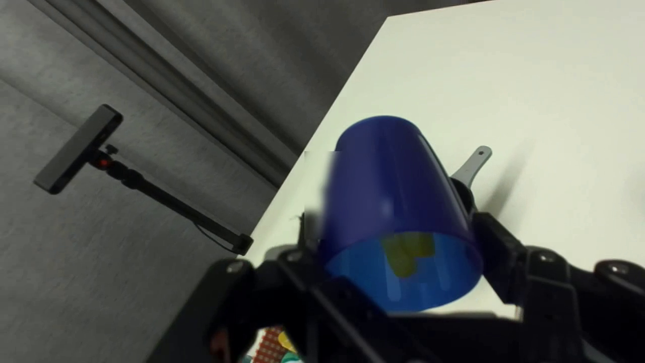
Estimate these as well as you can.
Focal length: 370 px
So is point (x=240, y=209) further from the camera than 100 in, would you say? nope
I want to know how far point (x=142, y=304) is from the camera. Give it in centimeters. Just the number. 121.1
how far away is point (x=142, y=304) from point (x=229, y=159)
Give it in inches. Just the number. 21.7
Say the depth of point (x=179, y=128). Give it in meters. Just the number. 1.124
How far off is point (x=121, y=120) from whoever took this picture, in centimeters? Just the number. 65.3
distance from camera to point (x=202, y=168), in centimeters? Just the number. 121.0
